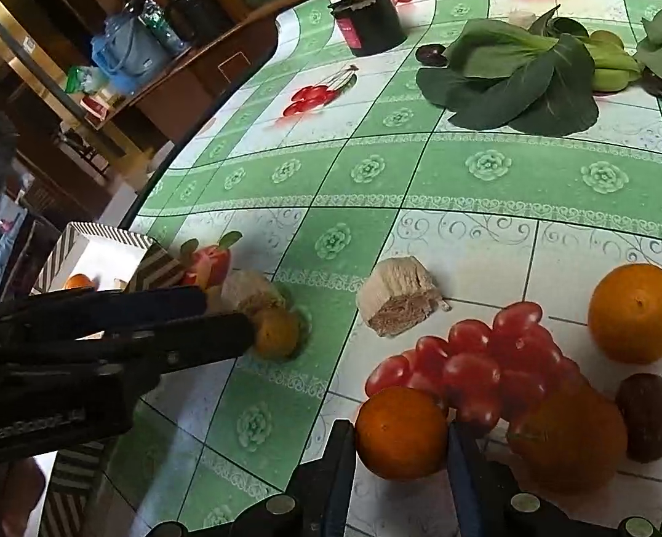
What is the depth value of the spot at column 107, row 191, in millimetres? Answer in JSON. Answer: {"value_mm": 3305}
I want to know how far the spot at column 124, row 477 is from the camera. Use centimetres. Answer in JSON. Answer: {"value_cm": 18.4}
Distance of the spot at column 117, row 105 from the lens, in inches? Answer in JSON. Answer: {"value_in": 58.6}
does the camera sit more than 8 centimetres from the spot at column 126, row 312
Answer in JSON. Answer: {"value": true}
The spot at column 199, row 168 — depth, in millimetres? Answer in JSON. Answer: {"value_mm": 353}
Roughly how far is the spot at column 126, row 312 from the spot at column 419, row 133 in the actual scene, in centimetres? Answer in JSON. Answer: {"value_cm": 18.8}
